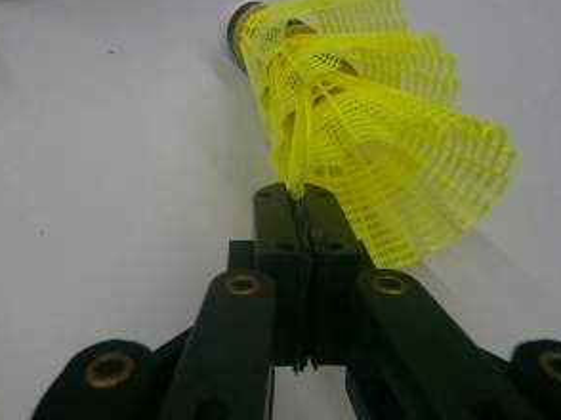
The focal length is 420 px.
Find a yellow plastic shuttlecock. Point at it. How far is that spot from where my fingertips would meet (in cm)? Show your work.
Where the fingertips would meet: pixel (287, 214), depth ≈ 11.2 cm
Yellow plastic shuttlecock: pixel (355, 81), depth ≈ 10.3 cm
Ahead = object depth - fingertip depth = 10.3 - 11.2 = -0.9 cm
Right of the fingertips ≈ 1.6 cm
Down from the fingertips ≈ -3.4 cm
Distance = √(ahead² + right² + down²) = √((-0.9)² + 1.6² + (-3.4)²) = 3.9 cm
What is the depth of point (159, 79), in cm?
18.7
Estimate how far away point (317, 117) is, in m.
0.099
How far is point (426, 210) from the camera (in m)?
0.144
